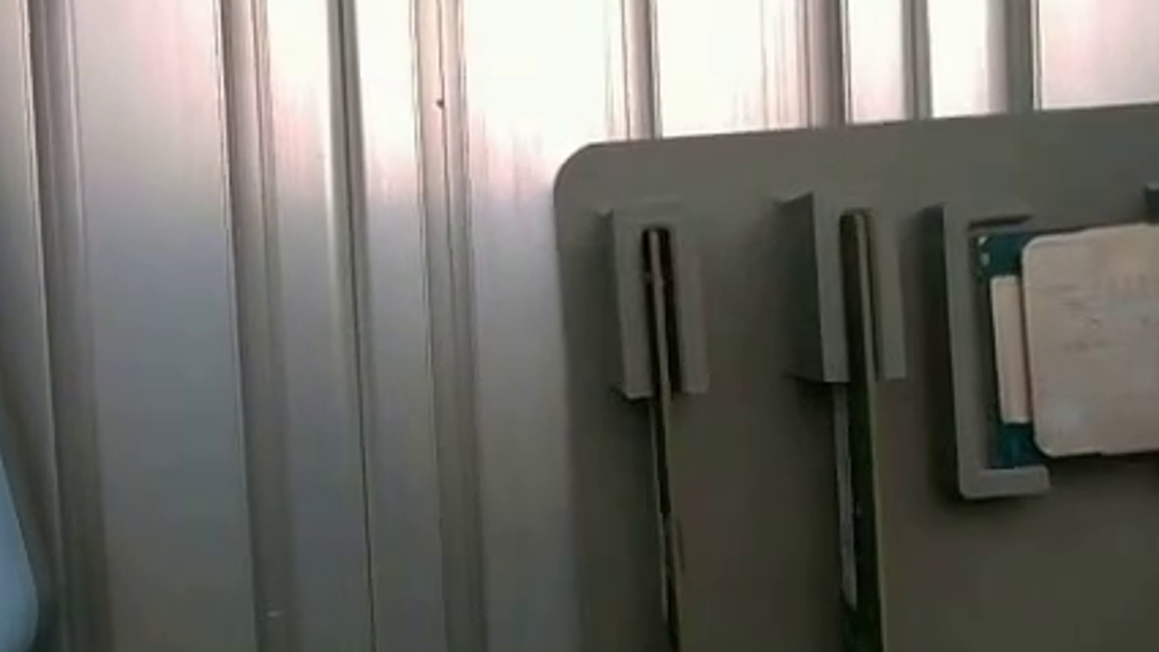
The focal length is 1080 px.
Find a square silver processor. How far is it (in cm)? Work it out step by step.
Location: (1119, 358)
Opposite edges: (1111, 226), (1130, 452)
Span in the image = √((1130 - 1111)² + (452 - 226)²) = 227 px
True span ≈ 4.4 cm
Distance = focal length · true span / span in the image = 1080 · 4.4 / 227 = 20.9 cm
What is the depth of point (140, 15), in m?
0.224
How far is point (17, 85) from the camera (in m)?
0.224
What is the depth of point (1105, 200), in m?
0.218
